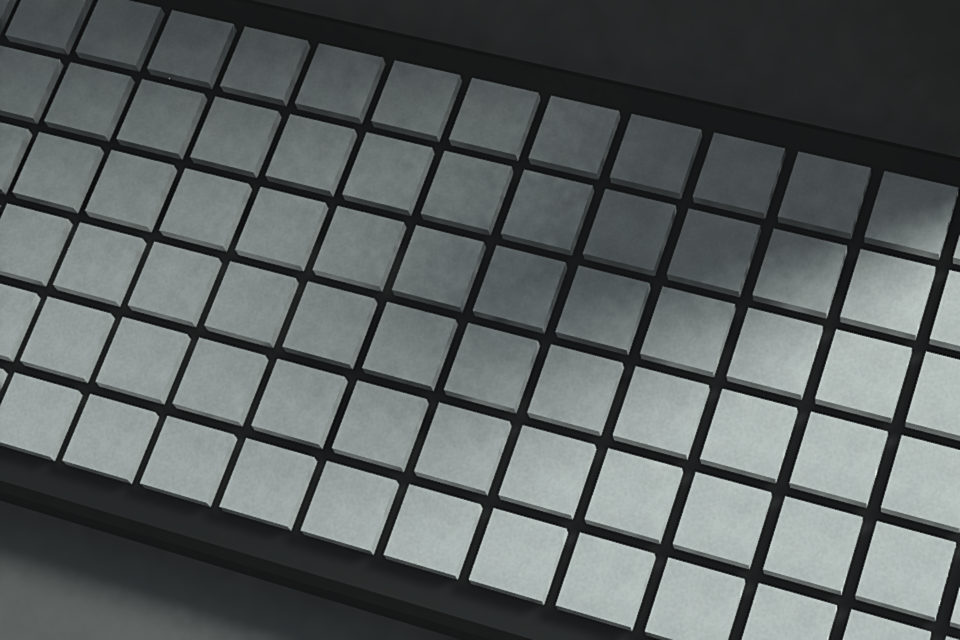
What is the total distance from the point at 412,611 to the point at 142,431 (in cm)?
7.3

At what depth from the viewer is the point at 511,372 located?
0.466 meters

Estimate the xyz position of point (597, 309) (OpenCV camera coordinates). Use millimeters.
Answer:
(25, -2, 469)

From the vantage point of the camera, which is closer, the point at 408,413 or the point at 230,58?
the point at 408,413

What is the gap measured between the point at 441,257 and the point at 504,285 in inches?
0.63

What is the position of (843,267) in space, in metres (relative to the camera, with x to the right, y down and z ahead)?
(0.077, -0.011, 0.466)

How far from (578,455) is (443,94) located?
9.3 centimetres

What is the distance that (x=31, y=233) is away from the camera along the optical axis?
500 mm

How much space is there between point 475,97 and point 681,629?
0.431 feet

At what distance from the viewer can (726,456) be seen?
45.1 centimetres

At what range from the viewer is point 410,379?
470 mm

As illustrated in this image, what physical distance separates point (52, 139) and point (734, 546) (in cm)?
18.6

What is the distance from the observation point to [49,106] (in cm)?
51.6

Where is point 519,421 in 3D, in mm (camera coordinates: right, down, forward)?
(8, 22, 465)

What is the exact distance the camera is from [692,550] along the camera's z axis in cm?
44.5

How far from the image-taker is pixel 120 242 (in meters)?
0.495

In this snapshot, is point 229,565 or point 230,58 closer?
point 229,565

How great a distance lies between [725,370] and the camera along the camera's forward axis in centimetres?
46.2

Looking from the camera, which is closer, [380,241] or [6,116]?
[380,241]

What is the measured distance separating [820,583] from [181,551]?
0.138 m

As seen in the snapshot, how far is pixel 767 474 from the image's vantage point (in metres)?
0.448
